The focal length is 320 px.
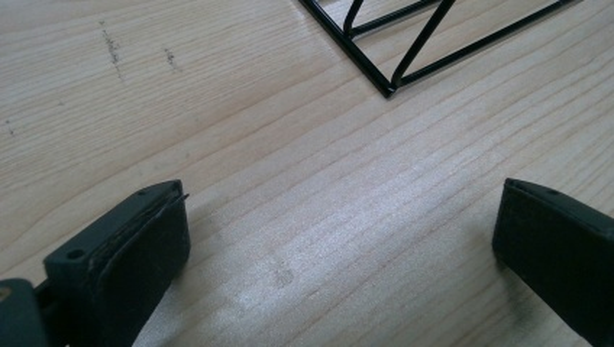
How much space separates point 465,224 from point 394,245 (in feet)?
0.080

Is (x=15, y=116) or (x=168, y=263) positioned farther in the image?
(x=15, y=116)

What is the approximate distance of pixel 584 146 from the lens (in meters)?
0.112

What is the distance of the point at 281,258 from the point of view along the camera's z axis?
0.318 feet

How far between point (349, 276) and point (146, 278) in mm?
55

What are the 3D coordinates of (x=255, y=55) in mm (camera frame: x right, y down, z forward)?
(-22, -51, 134)

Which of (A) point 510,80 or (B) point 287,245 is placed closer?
(B) point 287,245

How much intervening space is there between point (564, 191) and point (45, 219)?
17.4 cm

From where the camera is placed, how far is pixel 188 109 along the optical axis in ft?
0.401

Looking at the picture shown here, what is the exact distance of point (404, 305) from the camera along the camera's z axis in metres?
0.090

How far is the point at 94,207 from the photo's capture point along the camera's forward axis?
4.14 inches

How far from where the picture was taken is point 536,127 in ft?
0.381

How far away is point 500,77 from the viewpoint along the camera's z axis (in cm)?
12.7

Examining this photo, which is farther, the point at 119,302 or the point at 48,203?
the point at 48,203

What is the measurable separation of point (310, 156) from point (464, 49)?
82 mm

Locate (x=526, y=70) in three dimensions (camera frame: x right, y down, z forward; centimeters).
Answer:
(9.0, -4.3, 12.9)

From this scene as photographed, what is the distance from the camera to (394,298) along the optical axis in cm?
9.1
